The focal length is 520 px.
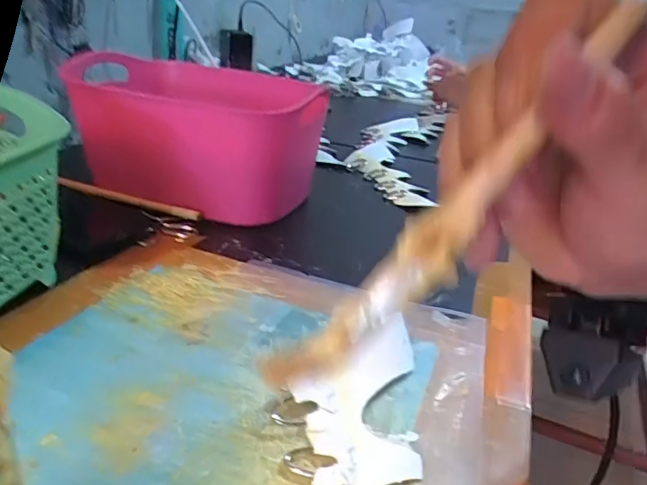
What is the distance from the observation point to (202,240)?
1.614 ft

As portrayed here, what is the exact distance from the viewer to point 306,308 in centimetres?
40.3

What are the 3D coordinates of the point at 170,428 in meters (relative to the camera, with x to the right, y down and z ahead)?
(-0.083, 0.101, 0.282)

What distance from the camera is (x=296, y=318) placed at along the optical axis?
382mm

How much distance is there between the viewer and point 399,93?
1552 mm

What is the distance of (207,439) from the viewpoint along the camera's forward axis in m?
0.278

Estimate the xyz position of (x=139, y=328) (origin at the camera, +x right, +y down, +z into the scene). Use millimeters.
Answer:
(-128, 60, 358)

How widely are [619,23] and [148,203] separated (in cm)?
46.5

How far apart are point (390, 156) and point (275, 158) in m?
0.380

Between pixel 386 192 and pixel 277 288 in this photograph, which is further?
pixel 386 192

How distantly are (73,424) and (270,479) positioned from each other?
11.1 cm

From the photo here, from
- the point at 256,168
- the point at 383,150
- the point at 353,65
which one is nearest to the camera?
the point at 256,168

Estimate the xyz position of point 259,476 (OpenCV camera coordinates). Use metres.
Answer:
(-0.032, 0.118, 0.261)

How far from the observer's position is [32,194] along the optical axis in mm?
345

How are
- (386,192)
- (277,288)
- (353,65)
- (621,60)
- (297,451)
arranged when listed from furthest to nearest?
(353,65)
(386,192)
(277,288)
(297,451)
(621,60)

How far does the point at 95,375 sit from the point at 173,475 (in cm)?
9.1

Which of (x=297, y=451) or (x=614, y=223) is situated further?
(x=297, y=451)

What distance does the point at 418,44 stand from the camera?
1.997m

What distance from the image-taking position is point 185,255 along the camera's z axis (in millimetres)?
462

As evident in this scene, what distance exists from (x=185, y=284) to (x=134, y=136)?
18.4 centimetres

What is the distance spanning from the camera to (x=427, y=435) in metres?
0.298

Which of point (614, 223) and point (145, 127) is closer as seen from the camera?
point (614, 223)

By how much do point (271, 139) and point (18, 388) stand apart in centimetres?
28.2
